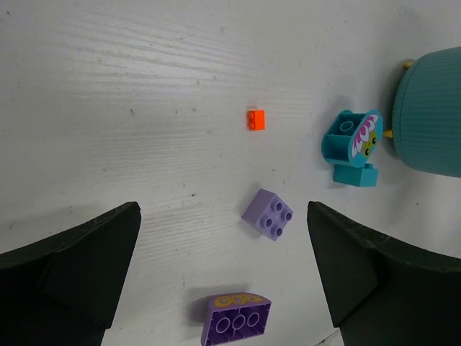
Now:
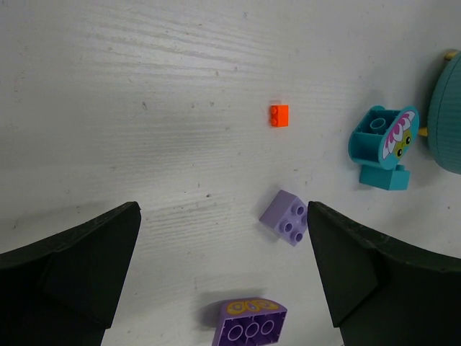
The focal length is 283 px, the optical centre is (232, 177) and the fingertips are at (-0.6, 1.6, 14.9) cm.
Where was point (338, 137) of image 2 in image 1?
[311, 139]
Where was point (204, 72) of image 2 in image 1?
[186, 81]
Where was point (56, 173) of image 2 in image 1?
[50, 175]
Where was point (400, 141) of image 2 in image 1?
[367, 141]
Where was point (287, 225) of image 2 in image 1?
[267, 221]
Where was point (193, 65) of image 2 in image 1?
[176, 75]
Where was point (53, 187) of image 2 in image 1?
[48, 188]
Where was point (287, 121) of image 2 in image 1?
[264, 124]
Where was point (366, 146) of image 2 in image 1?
[337, 147]
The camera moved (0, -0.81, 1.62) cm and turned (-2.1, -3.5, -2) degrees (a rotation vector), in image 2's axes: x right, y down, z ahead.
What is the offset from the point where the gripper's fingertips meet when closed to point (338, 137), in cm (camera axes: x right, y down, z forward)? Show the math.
In image 1: (311, 139)
Lens distortion: small
Corrected for the turn = (311, 139) rotated by (2.1, 3.5, 2) degrees = (332, 131)
Parallax in x = 332 − 338 = -6 px, too small to triangulate
Depth by eye ≈ 25.3 cm
Right of the camera = (x − centre x) × depth / focal length = (338 − 232) × 25.3 / 283 = 9.5 cm
Down from the camera = (y − centre y) × depth / focal length = (137 − 177) × 25.3 / 283 = -3.6 cm
Offset = (right, down, depth) − fingertips = (9.5, -3.6, 25.3) − (-0.6, 1.6, 14.9) = (10.1, -5.2, 10.4) cm
Between the fingers? no
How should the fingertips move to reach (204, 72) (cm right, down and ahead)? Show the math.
In image 1: (186, 81)
Lens distortion: small
Corrected for the turn = (186, 81) rotated by (2.1, 3.5, 2) degrees = (207, 69)
Parallax in x = 207 − 204 = 3 px, too small to triangulate
Depth by eye ≈ 17.7 cm
Right of the camera = (x − centre x) × depth / focal length = (204 − 232) × 17.7 / 283 = -1.8 cm
Down from the camera = (y − centre y) × depth / focal length = (72 − 177) × 17.7 / 283 = -6.6 cm
Offset = (right, down, depth) − fingertips = (-1.8, -6.6, 17.7) − (-0.6, 1.6, 14.9) = (-1.2, -8.2, 2.8) cm
Between the fingers? no
